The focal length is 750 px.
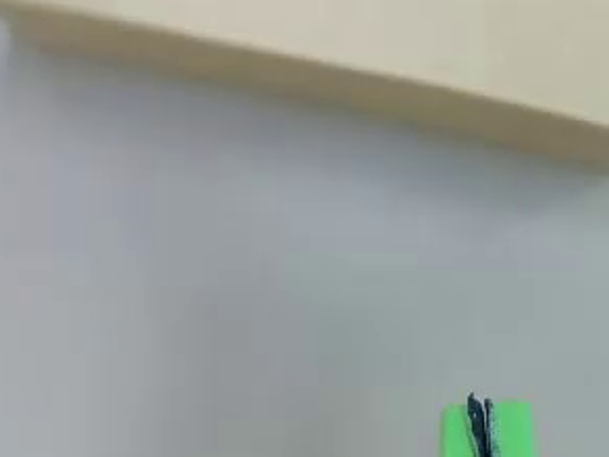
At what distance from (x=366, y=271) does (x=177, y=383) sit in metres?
0.122

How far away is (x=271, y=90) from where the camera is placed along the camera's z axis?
0.399 meters

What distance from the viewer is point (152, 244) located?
1.333ft

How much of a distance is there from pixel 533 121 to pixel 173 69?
19.0 cm

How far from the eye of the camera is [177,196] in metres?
0.407

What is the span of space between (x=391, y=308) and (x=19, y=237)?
211 millimetres

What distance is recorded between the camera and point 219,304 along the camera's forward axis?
40.8cm

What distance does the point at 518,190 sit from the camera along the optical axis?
1.368ft

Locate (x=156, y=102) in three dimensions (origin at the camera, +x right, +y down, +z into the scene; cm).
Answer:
(-8.2, -6.8, 40.7)

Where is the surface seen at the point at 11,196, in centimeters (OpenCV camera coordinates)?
(-16.5, -1.8, 40.2)

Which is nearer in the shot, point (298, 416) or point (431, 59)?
point (431, 59)

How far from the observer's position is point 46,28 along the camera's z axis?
35.1 centimetres

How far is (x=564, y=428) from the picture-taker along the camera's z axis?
1.372ft

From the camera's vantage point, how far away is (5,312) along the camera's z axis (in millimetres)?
402

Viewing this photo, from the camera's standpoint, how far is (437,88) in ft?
1.050

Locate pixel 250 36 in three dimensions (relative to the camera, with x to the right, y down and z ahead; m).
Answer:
(-0.024, -0.080, 0.310)

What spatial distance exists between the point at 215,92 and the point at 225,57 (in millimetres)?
73

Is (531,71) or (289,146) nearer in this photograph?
(531,71)

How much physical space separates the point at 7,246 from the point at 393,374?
0.748ft

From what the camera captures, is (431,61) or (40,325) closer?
(431,61)

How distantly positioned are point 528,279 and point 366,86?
156mm
